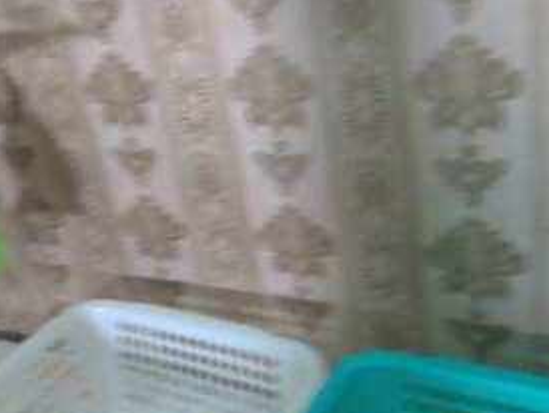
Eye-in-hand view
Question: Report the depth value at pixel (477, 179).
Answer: around 567 mm

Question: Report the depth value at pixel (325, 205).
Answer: around 627 mm

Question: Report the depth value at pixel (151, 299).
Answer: around 762 mm

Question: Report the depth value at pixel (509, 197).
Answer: around 563 mm

